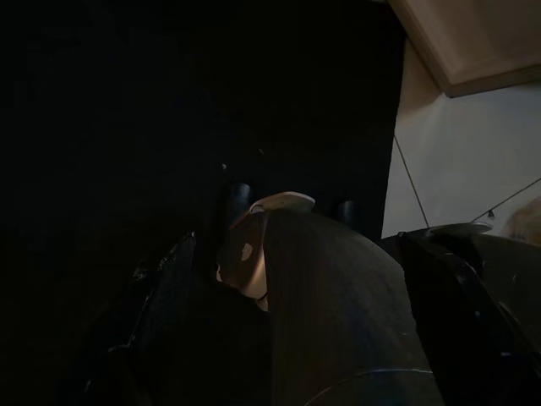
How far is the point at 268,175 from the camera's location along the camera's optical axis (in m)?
0.64

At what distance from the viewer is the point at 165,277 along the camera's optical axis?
8.4 centimetres

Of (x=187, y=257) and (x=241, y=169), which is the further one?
(x=241, y=169)

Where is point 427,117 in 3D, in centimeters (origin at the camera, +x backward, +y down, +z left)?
(-72.7, -18.1, -32.3)

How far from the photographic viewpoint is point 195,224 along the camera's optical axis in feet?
2.00

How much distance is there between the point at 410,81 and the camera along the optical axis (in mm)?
701

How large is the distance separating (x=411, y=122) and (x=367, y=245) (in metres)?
0.61

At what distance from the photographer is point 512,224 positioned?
2.750ft

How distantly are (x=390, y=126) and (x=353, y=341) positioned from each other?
2.131 feet

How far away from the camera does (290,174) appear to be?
2.130ft

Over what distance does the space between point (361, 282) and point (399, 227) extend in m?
0.63

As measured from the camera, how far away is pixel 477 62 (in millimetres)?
576

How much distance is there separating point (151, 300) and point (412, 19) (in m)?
0.67

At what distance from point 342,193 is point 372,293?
21.76 inches

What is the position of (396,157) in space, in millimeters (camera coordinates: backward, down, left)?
(-715, -93, -253)

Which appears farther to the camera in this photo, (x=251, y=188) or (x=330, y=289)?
(x=251, y=188)

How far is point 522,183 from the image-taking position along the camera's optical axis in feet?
2.77

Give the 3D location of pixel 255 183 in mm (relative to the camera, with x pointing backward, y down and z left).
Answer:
(-634, -35, 36)

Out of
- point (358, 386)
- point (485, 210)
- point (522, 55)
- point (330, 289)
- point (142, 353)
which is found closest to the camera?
point (142, 353)

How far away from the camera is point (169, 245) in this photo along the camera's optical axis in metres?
0.10

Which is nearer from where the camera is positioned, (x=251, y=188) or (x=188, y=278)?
(x=188, y=278)

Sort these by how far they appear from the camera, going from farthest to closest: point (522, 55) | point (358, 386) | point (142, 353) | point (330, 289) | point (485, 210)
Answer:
point (485, 210) → point (522, 55) → point (330, 289) → point (358, 386) → point (142, 353)

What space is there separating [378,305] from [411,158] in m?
0.66
